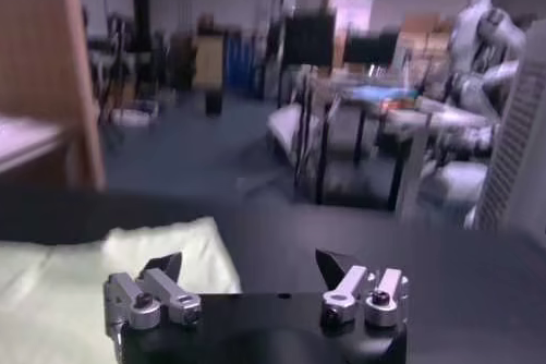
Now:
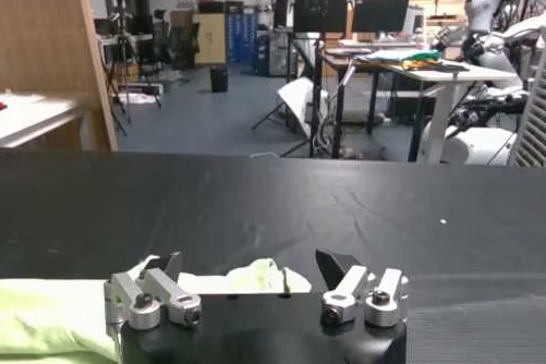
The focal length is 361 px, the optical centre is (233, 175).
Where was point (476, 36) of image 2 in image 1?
[458, 75]
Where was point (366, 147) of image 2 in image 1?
[352, 176]
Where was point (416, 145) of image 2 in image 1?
[398, 178]
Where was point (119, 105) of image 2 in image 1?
[112, 123]
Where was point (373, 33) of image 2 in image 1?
[364, 64]
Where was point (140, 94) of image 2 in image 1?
[134, 112]
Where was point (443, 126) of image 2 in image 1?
[419, 167]
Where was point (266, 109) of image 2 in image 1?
[257, 134]
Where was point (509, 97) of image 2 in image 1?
[480, 140]
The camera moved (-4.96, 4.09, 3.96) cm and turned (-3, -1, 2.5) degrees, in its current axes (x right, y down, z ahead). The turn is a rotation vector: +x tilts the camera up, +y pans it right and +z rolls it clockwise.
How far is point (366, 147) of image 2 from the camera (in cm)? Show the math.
Same point in image 1: (352, 176)
Lens distortion: small
Corrected for the turn = (352, 176) rotated by (3, 1, -2.5) degrees = (359, 152)
Shift in x = 359 - 366 = -7 px, too small to triangulate
Estimated depth: about 294.3 cm
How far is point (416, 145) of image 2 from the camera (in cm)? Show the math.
Same point in image 1: (398, 178)
Lens distortion: small
Corrected for the turn = (398, 178) rotated by (3, 1, -2.5) degrees = (405, 152)
Shift in x = 405 - 416 = -11 px
Pixels from centre = 405 - 233 = 172 px
Depth = (focal length * move right - pixels from centre * move ahead) / shift = (361 * (-4.96) - 172 * 3.96) / (-11) = (-1790.56 - 681.12) / (-11) = -2471.68 / (-11) = 224.7 cm
